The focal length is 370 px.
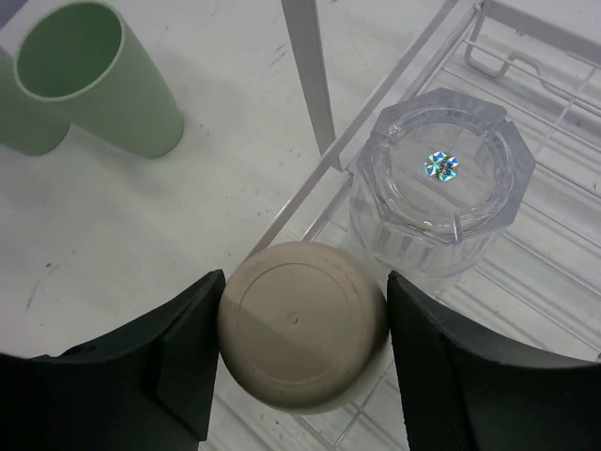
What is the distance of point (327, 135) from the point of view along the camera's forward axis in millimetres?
179

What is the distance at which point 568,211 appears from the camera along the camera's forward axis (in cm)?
25.8

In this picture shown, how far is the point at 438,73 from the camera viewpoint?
0.993 ft

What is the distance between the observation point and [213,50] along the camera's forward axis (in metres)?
0.347

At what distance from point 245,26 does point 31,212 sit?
0.859 feet

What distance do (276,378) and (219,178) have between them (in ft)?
0.741

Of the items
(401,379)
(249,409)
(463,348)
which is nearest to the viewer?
(463,348)

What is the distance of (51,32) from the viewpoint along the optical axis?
24.8 centimetres

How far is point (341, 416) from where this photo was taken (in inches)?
9.70

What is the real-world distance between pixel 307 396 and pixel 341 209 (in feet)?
0.620

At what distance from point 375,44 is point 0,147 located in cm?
37.1

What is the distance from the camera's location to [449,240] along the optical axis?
0.137 metres

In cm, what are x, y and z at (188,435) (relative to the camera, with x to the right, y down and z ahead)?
(-3.3, 5.6, 10.0)

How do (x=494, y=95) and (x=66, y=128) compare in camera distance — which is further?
(x=66, y=128)

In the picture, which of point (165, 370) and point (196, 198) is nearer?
point (165, 370)

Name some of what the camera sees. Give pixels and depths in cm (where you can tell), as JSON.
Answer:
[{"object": "upside-down clear cup", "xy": [439, 183]}, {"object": "tan cup", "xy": [300, 324], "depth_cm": 11.6}]

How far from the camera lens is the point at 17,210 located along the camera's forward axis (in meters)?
0.334

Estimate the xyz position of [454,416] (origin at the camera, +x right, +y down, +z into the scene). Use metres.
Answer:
(0.031, 0.039, 0.077)
